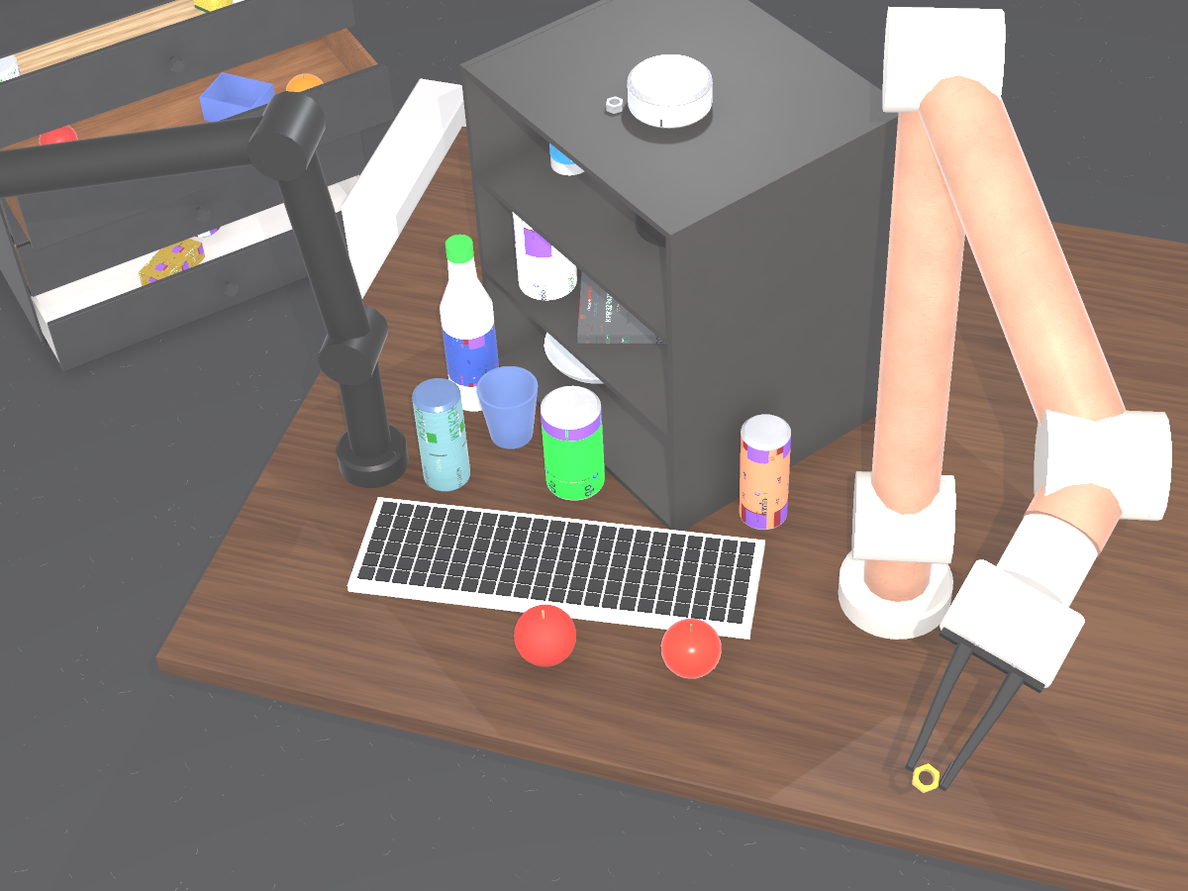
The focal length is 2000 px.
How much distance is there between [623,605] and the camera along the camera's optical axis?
2.098 metres

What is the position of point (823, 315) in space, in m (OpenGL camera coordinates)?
(0.243, 0.138, -2.113)

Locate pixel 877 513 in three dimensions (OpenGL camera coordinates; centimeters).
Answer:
(28.1, -6.7, -197.9)

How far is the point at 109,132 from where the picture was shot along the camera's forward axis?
12.017ft

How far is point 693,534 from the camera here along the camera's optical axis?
7.110ft

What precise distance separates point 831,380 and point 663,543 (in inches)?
10.22

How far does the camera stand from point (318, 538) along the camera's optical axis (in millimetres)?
2203

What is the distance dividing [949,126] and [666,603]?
2.086ft

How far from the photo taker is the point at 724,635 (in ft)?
6.829

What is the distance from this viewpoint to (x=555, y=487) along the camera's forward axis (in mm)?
2217

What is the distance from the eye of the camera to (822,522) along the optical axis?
7.186 ft

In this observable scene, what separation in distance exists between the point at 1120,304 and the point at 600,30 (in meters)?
0.748

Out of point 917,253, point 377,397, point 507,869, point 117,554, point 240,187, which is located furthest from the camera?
point 240,187

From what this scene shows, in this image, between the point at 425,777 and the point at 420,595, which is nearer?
the point at 420,595

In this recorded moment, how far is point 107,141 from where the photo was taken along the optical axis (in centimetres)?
195.2

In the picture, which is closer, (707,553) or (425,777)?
(707,553)

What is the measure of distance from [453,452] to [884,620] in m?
0.506
